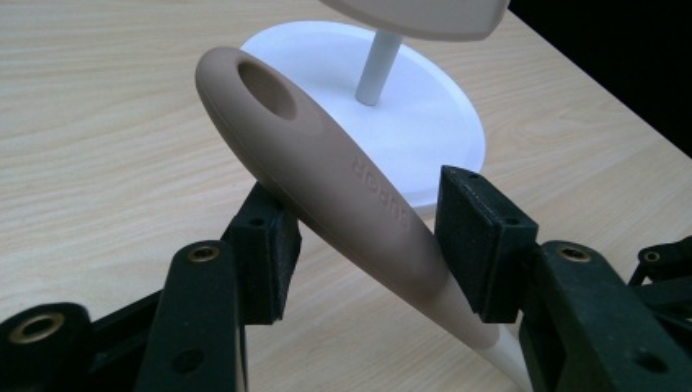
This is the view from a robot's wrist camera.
From the camera's viewpoint, the farther of pixel (x=302, y=75) and pixel (x=136, y=165) is pixel (x=302, y=75).
Along the camera's viewing axis, pixel (x=425, y=116) is 0.293m out.
The actual distance between pixel (x=302, y=75) and pixel (x=425, y=116) is close to 0.104m.
Between pixel (x=232, y=178) and pixel (x=175, y=293), the object deeper in the scene is pixel (x=232, y=178).
